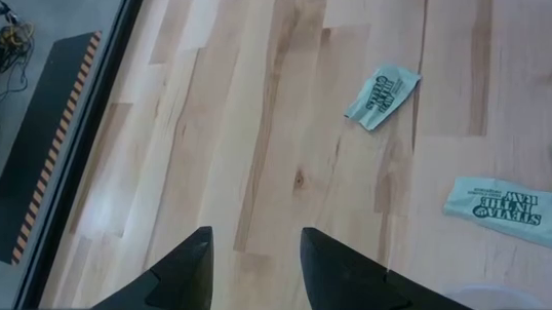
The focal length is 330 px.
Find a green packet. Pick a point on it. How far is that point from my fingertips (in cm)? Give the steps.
Where the fingertips would meet: pixel (258, 242), depth: about 11.0 cm
Green packet: pixel (390, 86), depth: about 26.4 cm
Ahead = object depth - fingertip depth = 26.4 - 11.0 = 15.4 cm
Right of the fingertips: about 12.0 cm
Down from the fingertips: about -9.7 cm
Total distance = sqrt(ahead^2 + right^2 + down^2) = sqrt(15.4^2 + 12.0^2 + (-9.7)^2) = 21.8 cm
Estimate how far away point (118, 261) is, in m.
0.344
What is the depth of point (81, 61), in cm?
215.0
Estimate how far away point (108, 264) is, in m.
0.349
